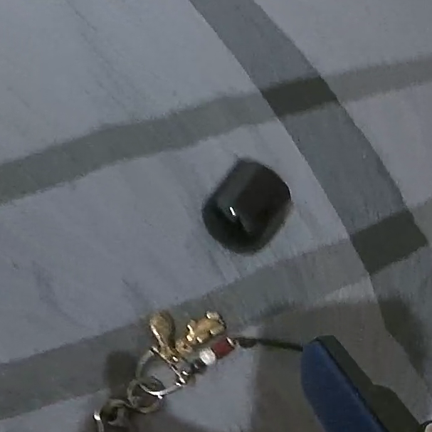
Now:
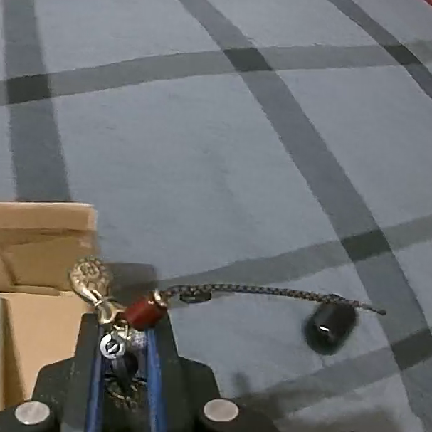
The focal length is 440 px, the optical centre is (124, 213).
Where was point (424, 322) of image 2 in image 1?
[400, 202]
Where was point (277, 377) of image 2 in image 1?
[166, 294]
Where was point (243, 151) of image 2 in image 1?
out of view
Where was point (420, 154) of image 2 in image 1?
out of view
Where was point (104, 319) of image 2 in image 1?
moved
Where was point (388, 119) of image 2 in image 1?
out of view
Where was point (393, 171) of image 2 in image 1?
[333, 10]
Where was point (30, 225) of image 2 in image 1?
out of view
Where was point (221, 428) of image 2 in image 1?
on the gripper
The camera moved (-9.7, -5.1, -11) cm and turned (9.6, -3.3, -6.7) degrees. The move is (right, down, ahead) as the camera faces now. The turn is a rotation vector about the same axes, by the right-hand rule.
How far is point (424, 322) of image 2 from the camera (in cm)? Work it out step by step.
In image 1: (400, 202)
Lens distortion: too large to triangulate
Depth by eye ≈ 34.4 cm
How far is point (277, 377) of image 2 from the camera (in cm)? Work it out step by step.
In image 1: (166, 294)
Lens distortion: too large to triangulate
Depth by eye ≈ 32.5 cm
